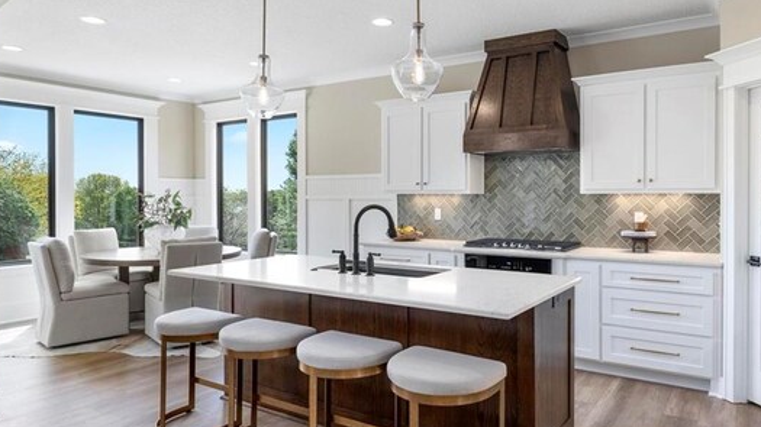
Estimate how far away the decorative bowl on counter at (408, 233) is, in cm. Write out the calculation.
Edge pixels: (392, 237), (424, 236)
True size ≈ 31.1 cm
Size in pixels = √((424 - 392)² + (237 - 236)²) = 32 px
Focal length ≈ 540 px
Distance = focal length · true size / size in pixels = 540 · 31.1 / 32 = 524.8 cm
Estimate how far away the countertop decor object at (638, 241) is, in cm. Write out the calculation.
Edge pixels: (619, 234), (657, 235)
True size ≈ 29.1 cm
Size in pixels = √((657 - 619)² + (235 - 234)²) = 38 px
Distance = focal length · true size / size in pixels = 540 · 29.1 / 38 = 413.5 cm
